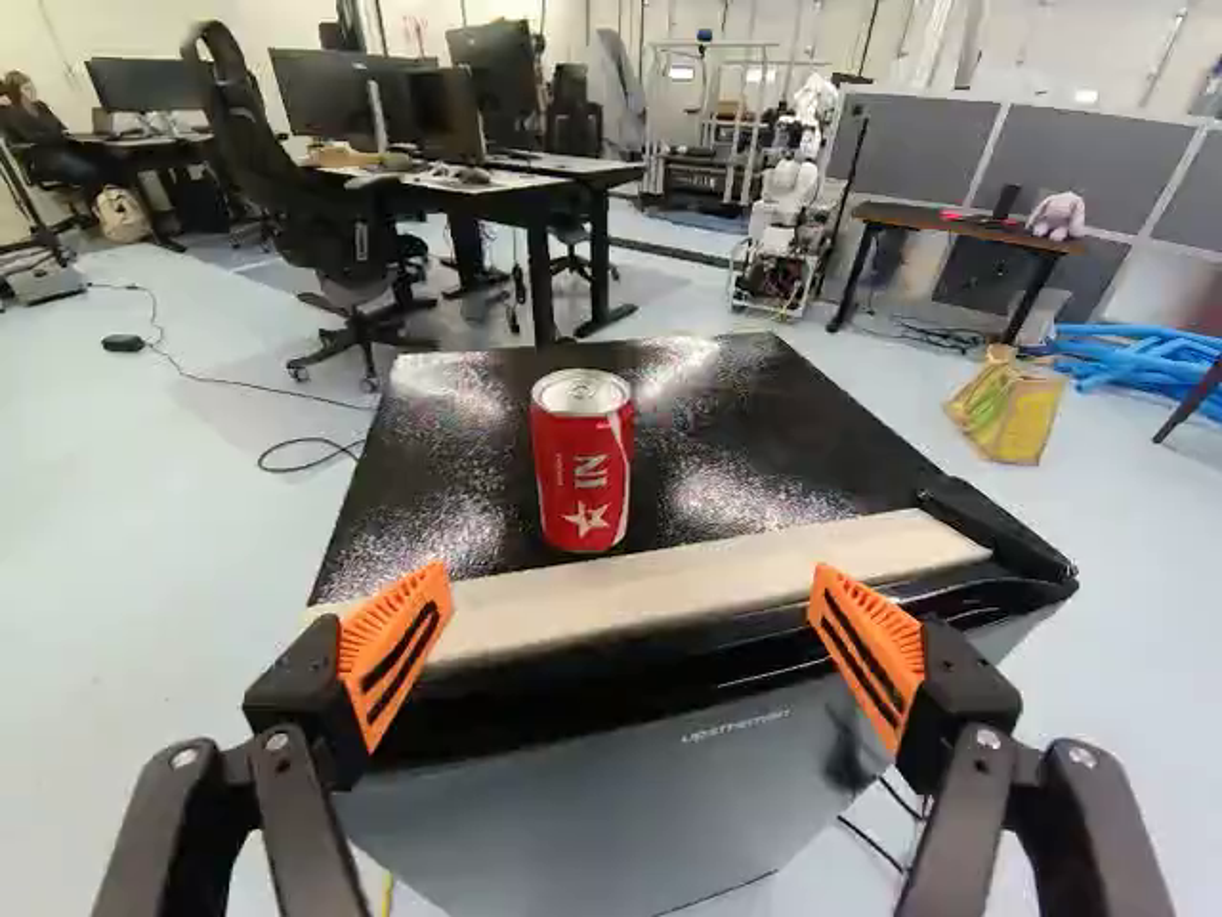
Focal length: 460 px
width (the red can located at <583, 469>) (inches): 2
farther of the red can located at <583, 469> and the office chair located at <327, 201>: office chair
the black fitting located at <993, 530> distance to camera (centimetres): 31
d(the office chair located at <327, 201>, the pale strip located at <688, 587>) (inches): 76
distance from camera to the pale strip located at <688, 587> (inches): 11
